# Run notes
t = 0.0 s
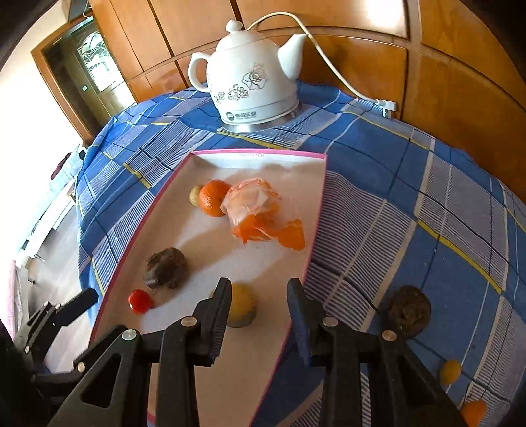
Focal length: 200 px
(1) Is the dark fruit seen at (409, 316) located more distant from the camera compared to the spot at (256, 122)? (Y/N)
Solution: N
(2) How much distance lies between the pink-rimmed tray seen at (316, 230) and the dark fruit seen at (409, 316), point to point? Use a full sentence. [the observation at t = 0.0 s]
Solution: The actual distance between the pink-rimmed tray seen at (316, 230) and the dark fruit seen at (409, 316) is close to 10.5 cm.
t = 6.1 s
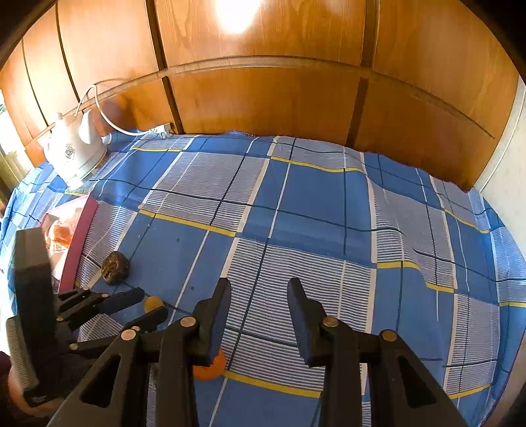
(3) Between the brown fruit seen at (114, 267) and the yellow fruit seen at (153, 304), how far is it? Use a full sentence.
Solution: The Euclidean distance from the yellow fruit seen at (153, 304) to the brown fruit seen at (114, 267) measures 7.7 cm.
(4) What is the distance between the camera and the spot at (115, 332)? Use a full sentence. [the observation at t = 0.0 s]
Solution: The range from the camera to the spot at (115, 332) is 9.9 cm.
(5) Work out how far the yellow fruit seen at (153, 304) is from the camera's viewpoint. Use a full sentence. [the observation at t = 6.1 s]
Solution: Looking through the camera, the yellow fruit seen at (153, 304) is about 18.6 cm away.
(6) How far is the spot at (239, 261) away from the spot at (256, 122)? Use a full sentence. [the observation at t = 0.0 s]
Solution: The estimated distance from the spot at (256, 122) to the spot at (239, 261) is 23.3 cm.
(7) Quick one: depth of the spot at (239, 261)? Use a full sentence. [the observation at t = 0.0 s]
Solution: The spot at (239, 261) has a depth from the camera of 18.7 cm.
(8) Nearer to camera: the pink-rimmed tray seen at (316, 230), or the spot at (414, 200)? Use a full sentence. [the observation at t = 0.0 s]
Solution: Comparing the pink-rimmed tray seen at (316, 230) and the spot at (414, 200), the smaller distance from the camera belongs to the pink-rimmed tray seen at (316, 230).
